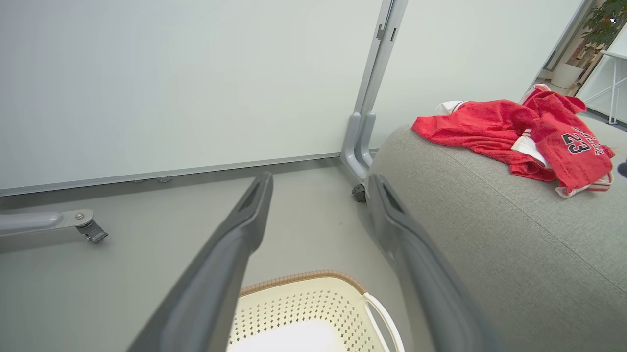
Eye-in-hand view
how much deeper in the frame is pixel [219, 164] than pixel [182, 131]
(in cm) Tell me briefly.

10.0 centimetres.

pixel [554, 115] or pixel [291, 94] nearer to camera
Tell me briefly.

Pixel [554, 115], it seems.

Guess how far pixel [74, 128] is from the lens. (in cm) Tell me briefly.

I'd say 49.9 centimetres.

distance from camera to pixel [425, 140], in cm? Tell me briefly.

Its depth is about 50.5 centimetres.

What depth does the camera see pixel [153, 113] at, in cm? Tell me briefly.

Around 55.0 centimetres.

